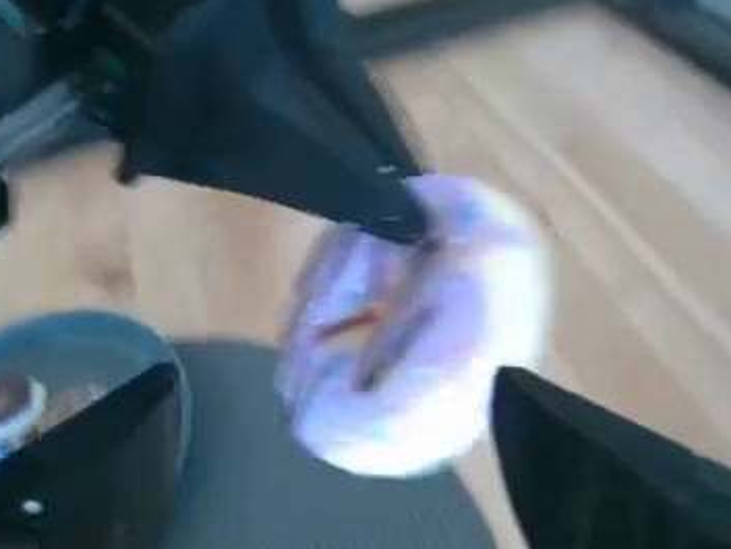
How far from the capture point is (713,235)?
0.459 m

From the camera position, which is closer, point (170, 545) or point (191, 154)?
point (191, 154)

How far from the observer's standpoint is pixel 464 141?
0.558m

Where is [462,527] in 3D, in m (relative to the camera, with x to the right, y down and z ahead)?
(0.046, 0.122, 0.328)

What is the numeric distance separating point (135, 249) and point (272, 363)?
0.552 feet

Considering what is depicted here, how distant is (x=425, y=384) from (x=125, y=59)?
9.9 centimetres

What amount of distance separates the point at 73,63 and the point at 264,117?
44 mm

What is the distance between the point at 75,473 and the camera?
2.61 inches

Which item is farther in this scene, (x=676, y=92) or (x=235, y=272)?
(x=676, y=92)

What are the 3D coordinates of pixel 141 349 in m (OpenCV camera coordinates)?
(-0.142, 0.047, 0.410)

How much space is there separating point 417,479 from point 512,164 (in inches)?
10.87

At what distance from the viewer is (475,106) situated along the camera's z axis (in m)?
0.593

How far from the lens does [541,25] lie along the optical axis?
68.1 centimetres

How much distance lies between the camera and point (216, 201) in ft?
1.748

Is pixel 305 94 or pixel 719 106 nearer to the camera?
pixel 305 94

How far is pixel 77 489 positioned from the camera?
6.6 cm

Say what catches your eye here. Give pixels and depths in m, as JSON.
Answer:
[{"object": "pink donut", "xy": [408, 344], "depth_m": 0.162}]

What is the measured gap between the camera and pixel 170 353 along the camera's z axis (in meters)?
0.397
